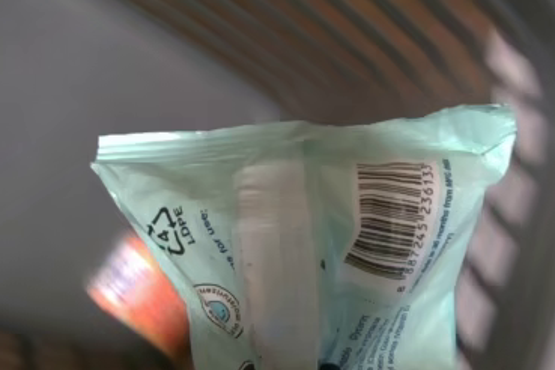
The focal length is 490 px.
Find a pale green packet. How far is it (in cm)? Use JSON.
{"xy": [301, 218], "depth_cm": 8.9}
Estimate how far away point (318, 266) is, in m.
0.09
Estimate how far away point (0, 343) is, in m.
0.30
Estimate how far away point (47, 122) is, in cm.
31.8
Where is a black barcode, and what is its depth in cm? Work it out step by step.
Location: (388, 181)
Edge pixels: (379, 276), (394, 163)
Size in the image = sqrt((394 - 379)**2 + (276 - 163)**2) = 114 px
True size ~ 2.3 cm
Depth = focal length * true size / size in the image = 490 * 2.3 / 114 = 9.9 cm
